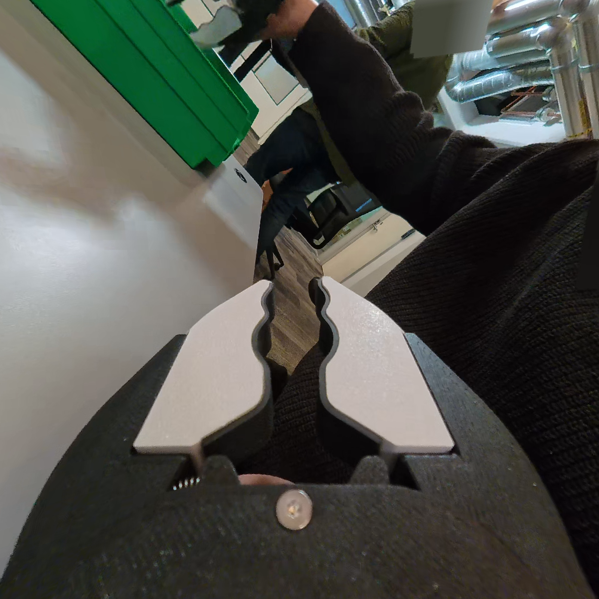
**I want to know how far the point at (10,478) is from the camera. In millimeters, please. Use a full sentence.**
The image puts the point at (10,478) at a depth of 98 millimeters.

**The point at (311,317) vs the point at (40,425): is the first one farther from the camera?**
Yes.

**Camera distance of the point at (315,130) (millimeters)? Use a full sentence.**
The estimated depth of the point at (315,130) from the camera is 1236 millimeters.

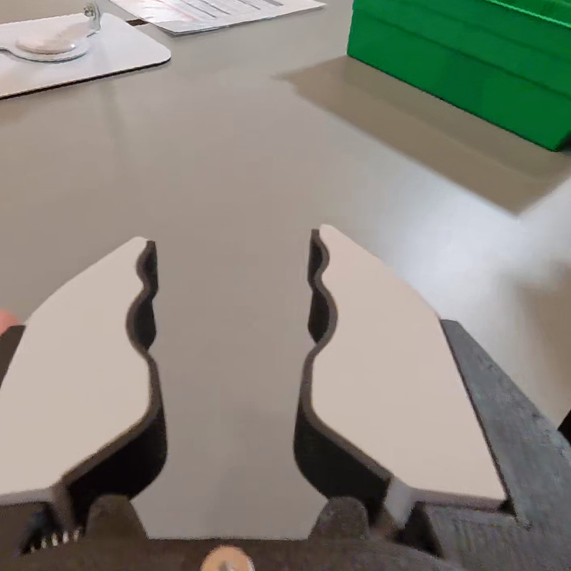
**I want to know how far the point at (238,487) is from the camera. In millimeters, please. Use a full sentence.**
The image puts the point at (238,487) at a depth of 198 millimeters.

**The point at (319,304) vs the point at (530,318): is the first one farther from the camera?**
No.

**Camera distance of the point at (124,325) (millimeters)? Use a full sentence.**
The estimated depth of the point at (124,325) from the camera is 88 millimeters.

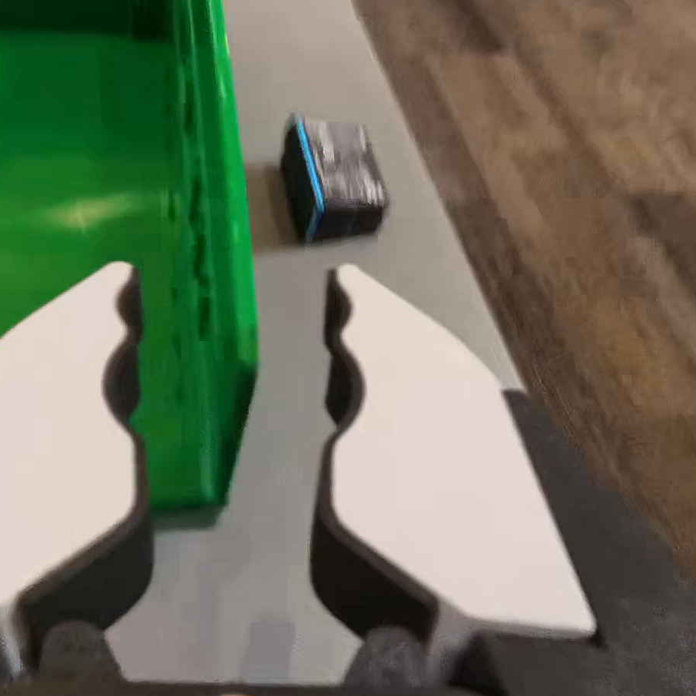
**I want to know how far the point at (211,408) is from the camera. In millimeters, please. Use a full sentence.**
The image puts the point at (211,408) at a depth of 168 millimeters.

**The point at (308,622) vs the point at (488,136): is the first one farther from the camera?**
No.

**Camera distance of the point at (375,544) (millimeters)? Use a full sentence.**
The estimated depth of the point at (375,544) from the camera is 74 millimeters.

